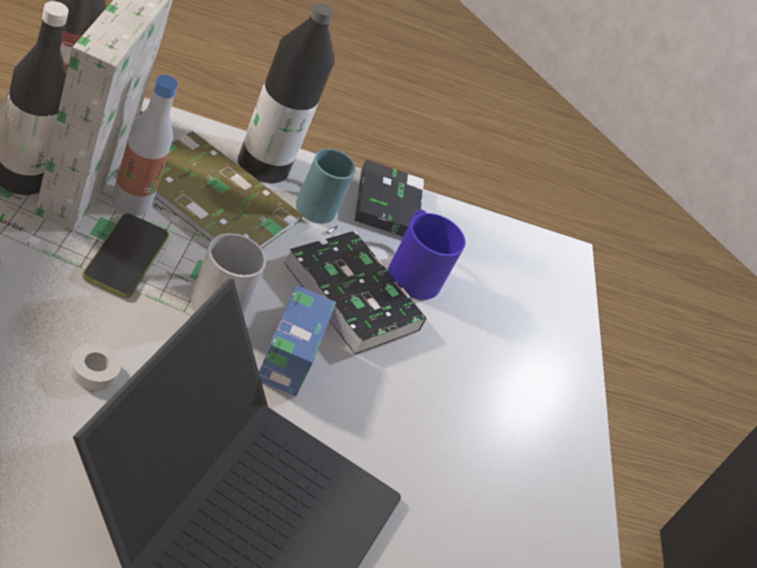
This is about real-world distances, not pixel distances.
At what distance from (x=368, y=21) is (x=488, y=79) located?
0.443 metres

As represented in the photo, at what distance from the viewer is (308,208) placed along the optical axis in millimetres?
1955

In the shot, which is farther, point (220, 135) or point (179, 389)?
point (220, 135)

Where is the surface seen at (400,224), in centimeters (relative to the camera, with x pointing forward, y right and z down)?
(200.3, 3.6, -9.5)

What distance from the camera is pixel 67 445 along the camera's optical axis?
1.528 meters

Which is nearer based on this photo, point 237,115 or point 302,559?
point 302,559

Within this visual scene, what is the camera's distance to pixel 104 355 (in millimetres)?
1618

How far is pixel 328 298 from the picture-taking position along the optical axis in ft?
5.966

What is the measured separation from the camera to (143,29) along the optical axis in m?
1.643

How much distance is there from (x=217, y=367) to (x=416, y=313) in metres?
0.410

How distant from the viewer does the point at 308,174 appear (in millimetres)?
1935

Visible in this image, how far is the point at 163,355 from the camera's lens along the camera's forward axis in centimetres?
144.8

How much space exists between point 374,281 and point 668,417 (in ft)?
5.518

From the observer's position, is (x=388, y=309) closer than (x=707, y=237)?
Yes

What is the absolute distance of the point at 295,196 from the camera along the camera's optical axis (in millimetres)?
1996

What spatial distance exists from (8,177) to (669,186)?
2722mm

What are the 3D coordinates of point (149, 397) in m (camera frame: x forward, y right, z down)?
(1.429, -0.264, 0.130)

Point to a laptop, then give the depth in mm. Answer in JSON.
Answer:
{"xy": [221, 463], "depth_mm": 1576}
